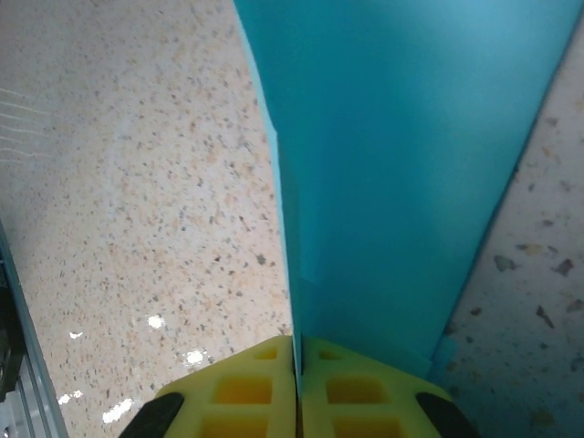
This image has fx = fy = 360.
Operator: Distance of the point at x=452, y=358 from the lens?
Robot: Approximately 0.079 meters.
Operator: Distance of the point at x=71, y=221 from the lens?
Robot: Approximately 0.239 meters.
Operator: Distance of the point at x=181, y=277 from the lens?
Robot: Approximately 0.150 meters.
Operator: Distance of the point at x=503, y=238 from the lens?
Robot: Approximately 0.074 meters.
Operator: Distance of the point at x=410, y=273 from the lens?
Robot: Approximately 0.084 meters.
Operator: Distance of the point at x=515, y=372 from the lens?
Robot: Approximately 0.071 meters.
